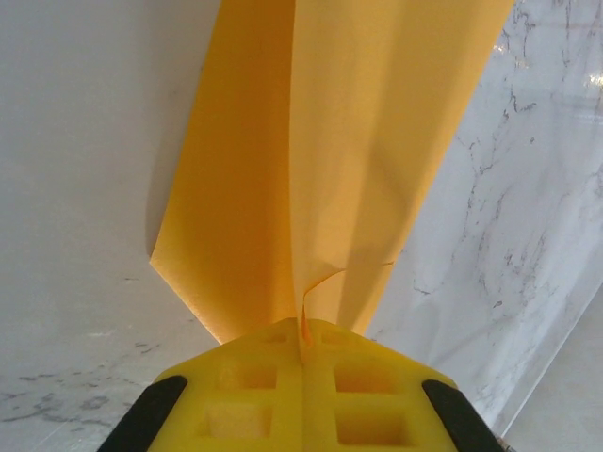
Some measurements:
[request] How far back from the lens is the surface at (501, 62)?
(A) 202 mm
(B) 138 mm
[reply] B
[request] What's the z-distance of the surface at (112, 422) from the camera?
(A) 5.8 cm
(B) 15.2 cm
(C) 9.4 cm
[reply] C
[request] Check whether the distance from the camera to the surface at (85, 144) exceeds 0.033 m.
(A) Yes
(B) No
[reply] A
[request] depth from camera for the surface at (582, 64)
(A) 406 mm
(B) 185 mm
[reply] B
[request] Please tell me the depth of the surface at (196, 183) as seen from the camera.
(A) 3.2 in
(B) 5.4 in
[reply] A
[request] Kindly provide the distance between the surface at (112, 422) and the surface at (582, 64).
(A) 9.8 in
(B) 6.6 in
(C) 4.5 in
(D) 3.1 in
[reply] A
